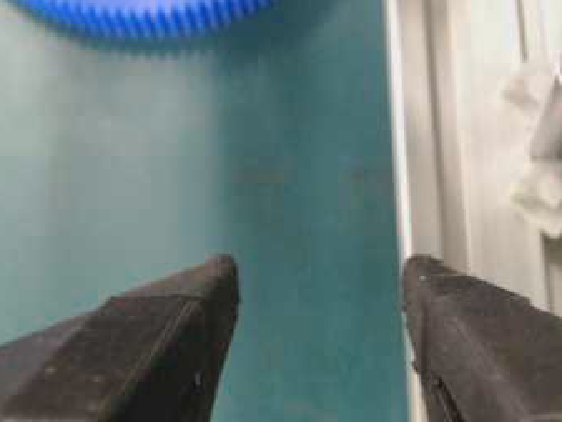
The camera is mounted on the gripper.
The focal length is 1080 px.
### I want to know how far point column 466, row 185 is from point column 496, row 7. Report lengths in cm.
6.2 centimetres

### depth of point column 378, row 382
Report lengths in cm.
32.7 centimetres

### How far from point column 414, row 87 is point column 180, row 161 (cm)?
8.0 centimetres

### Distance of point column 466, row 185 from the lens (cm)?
33.3 centimetres

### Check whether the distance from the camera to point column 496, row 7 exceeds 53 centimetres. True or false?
False

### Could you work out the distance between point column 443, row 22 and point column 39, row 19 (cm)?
13.8 centimetres

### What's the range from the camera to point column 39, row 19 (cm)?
37.8 centimetres

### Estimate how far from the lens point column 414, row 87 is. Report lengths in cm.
34.4 centimetres

